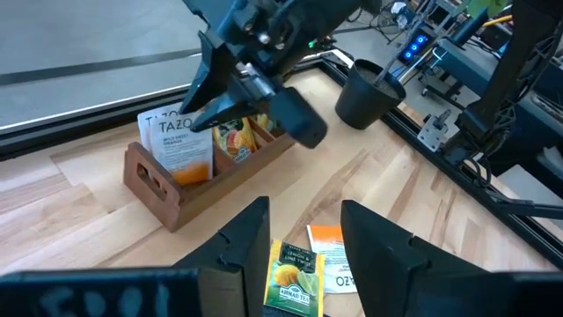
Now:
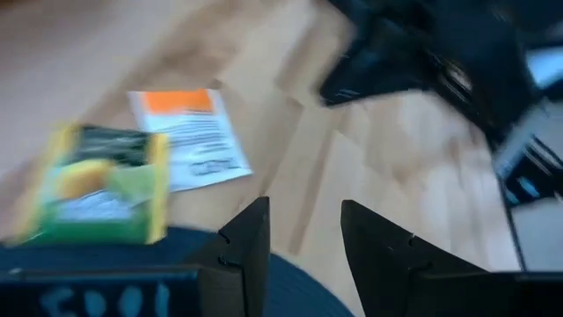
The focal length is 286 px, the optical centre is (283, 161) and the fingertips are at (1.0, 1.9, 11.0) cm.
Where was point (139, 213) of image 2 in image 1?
[311, 302]
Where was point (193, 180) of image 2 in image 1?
[336, 287]
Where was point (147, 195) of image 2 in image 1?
[315, 292]
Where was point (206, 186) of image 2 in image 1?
[343, 293]
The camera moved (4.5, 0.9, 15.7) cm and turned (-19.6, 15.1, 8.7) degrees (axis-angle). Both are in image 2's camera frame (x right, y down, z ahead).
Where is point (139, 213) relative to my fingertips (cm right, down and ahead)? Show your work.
In image 1: (311, 302)
Lens distortion: small
Corrected for the turn = (311, 302) rotated by (19.6, -15.1, -8.7) degrees = (248, 195)
Parallax in x = 248 - 139 = 109 px
Pixels from centre = 248 - 283 = -35 px
Depth = (focal length * move right - pixels from centre * move ahead) / parallax = (286 * 4.5 - (-35) * 15.7) / 109 = (1287 - (-549.5)) / 109 = 1836.5 / 109 = 16.8 cm
Right of the camera = (x - centre x) * depth / focal length = (139 - 283) * 16.8 / 286 = -8.5 cm
Down from the camera = (y - centre y) * depth / focal length = (213 - 161) * 16.8 / 286 = 3.1 cm
From the fingertips = (right, down, depth) - fingertips = (-8.5, 3.1, 16.8) - (1.0, 1.9, 11.0) = (-9.5, 1.2, 5.8) cm
If I closed now, would that point be between the fingertips? no
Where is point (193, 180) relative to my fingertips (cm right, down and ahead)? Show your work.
In image 1: (336, 287)
Lens distortion: small
Corrected for the turn = (336, 287) rotated by (19.6, -15.1, -8.7) degrees = (268, 178)
Parallax in x = 268 - 193 = 75 px
Pixels from centre = 268 - 283 = -15 px
Depth = (focal length * move right - pixels from centre * move ahead) / parallax = (286 * 4.5 - (-15) * 15.7) / 75 = (1287 - (-235.5)) / 75 = 1522.5 / 75 = 20.3 cm
Right of the camera = (x - centre x) * depth / focal length = (193 - 283) * 20.3 / 286 = -6.4 cm
Down from the camera = (y - centre y) * depth / focal length = (180 - 161) * 20.3 / 286 = 1.3 cm
From the fingertips = (right, down, depth) - fingertips = (-6.4, 1.3, 20.3) - (1.0, 1.9, 11.0) = (-7.4, -0.6, 9.3) cm
If I closed now, would that point be between the fingertips? no
